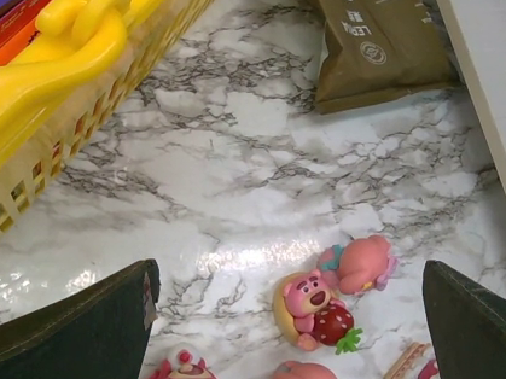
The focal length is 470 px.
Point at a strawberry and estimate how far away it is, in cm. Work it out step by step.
Position in the image: (333, 321)
Opposite edges: (315, 314), (357, 341)
Span in pixels = sqrt((357 - 315)^2 + (341 - 314)^2) = 50 px
Actual span ≈ 3.8 cm
Depth = focal length * actual span / span in pixels = 470 * 3.8 / 50 = 35.7 cm
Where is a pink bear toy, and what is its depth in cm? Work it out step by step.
Position in the image: (358, 267)
Opposite edges: (322, 275), (397, 258)
Span in pixels = sqrt((397 - 322)^2 + (275 - 258)^2) = 77 px
Actual span ≈ 6.1 cm
Depth = focal length * actual span / span in pixels = 470 * 6.1 / 77 = 37.2 cm
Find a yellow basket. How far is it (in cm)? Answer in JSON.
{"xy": [4, 134], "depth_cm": 11.4}
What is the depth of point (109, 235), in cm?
34.0
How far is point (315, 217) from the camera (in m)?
0.416
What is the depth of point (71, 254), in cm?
32.7
